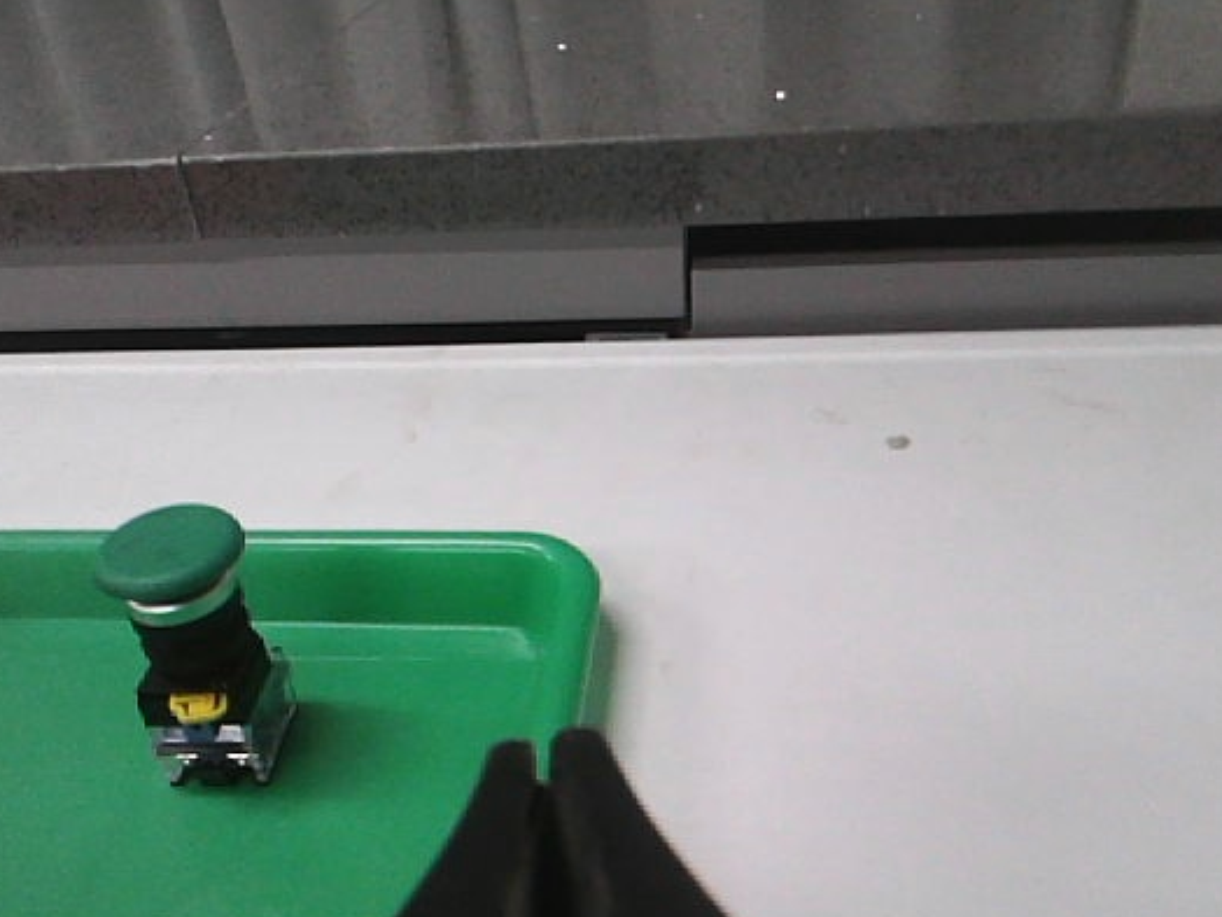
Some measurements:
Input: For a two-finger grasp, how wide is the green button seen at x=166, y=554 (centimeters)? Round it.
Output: 4 cm or so.
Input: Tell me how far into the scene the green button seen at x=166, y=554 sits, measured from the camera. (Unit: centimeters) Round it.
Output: I'd say 30 cm.
